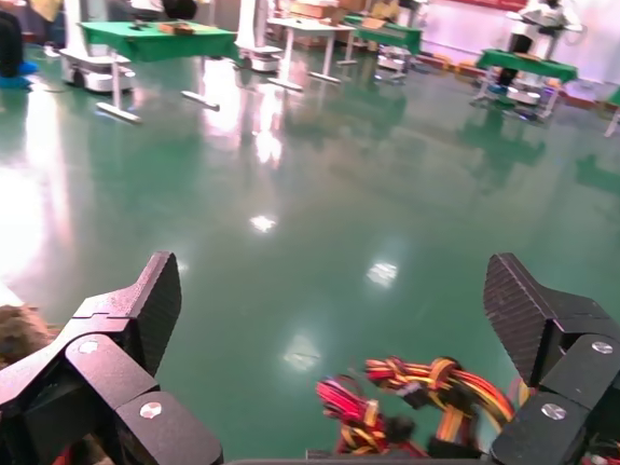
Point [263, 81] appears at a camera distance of 4.722 metres.
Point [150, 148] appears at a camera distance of 3.033 metres.
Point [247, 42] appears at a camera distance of 4.643 metres.
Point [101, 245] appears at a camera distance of 2.088 metres.
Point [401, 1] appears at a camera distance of 5.696 metres.
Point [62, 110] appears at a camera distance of 3.446 metres.
